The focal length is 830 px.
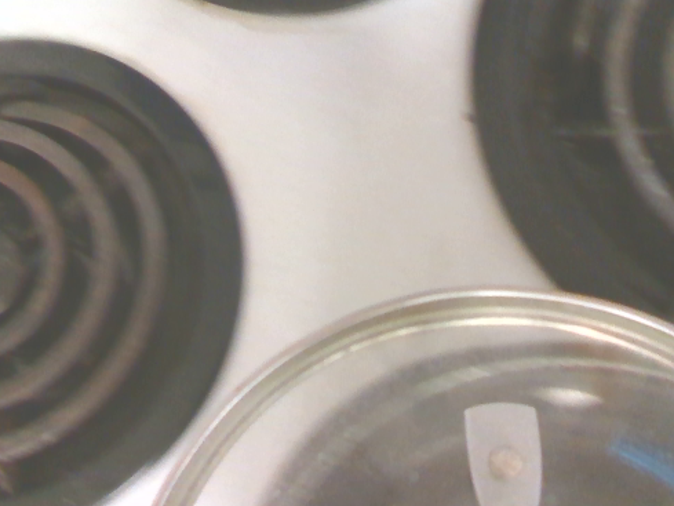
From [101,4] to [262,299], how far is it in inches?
5.61

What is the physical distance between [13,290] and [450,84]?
0.182m

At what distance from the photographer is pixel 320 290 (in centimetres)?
30.5

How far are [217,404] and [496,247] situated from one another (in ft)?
0.380

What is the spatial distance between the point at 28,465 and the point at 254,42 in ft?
0.593

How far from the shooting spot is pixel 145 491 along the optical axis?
28.6 cm

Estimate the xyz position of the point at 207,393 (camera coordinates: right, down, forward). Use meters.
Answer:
(-0.046, 0.050, 0.294)

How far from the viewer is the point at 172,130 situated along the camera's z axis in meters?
0.323

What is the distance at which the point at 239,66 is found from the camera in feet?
1.092

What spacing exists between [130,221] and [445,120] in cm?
12.6

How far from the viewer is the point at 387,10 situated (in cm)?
33.7

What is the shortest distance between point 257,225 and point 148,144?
0.176 feet

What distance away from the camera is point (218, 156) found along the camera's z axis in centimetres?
32.2

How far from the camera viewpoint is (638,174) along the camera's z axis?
0.303 m

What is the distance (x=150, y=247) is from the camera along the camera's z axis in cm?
30.4

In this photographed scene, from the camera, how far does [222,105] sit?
32.8 cm

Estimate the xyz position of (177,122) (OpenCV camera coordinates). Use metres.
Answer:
(-0.062, -0.051, 0.324)

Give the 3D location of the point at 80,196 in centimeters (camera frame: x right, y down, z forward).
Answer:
(-9.6, -2.1, 31.2)
